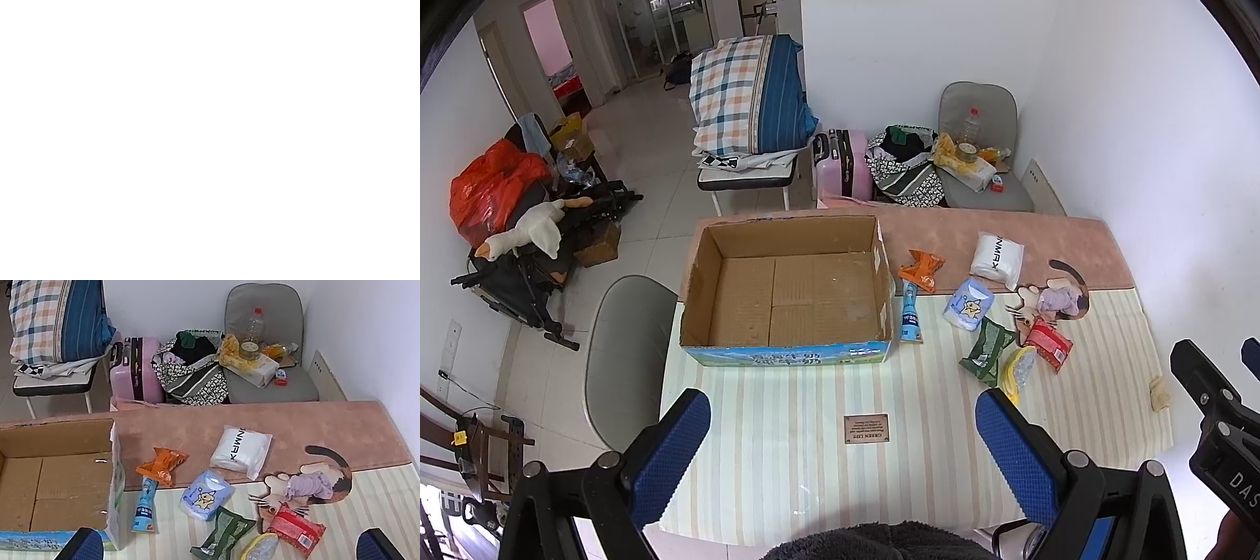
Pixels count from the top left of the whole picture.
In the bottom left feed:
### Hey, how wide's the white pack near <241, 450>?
4.4 inches

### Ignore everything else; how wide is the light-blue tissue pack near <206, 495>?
3.0 inches

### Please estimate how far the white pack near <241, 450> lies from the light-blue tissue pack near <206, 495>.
5.1 inches

